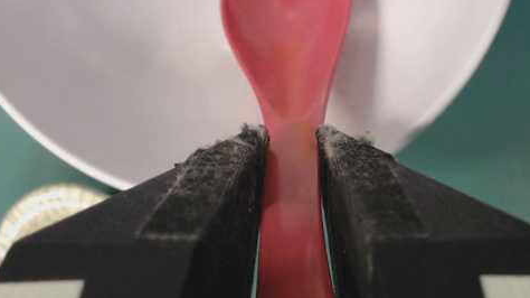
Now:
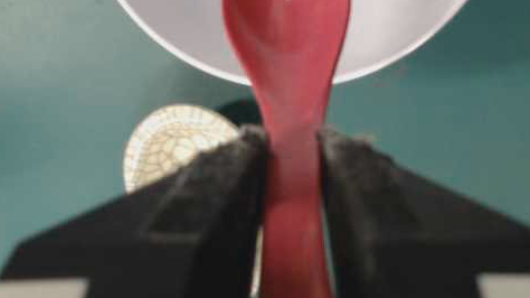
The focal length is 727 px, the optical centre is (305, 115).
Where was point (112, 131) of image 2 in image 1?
out of view
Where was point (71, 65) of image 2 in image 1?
out of view
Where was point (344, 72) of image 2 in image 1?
hidden
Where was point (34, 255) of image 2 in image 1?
on the gripper
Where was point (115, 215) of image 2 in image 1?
on the gripper
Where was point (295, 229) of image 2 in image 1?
moved
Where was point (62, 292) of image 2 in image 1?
on the gripper
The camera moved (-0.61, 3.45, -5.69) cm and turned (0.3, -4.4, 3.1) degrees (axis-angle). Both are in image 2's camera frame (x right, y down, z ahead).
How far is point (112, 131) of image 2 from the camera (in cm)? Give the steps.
In image 1: out of view, so can't triangulate
Depth by eye ≈ 34.2 cm
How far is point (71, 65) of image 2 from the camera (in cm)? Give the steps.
In image 1: out of view, so can't triangulate
Depth by eye ≈ 34.1 cm
